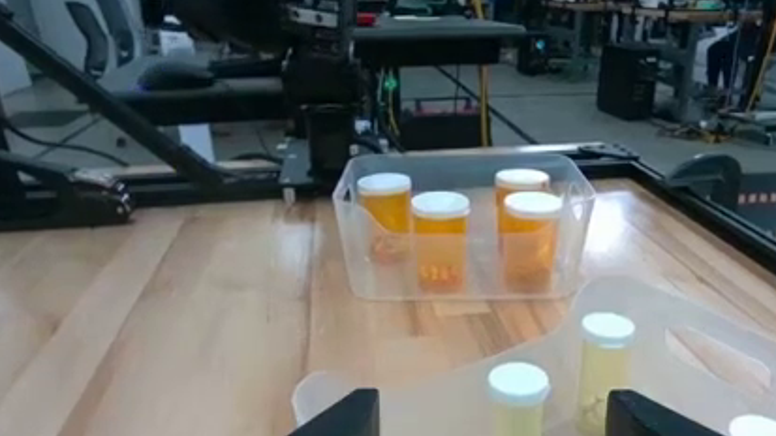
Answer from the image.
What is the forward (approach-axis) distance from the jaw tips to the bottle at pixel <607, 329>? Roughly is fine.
20cm.

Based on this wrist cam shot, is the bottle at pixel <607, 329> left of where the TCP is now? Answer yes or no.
No.

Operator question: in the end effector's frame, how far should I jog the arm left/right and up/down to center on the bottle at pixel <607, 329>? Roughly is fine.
8cm to the right, then 7cm down.

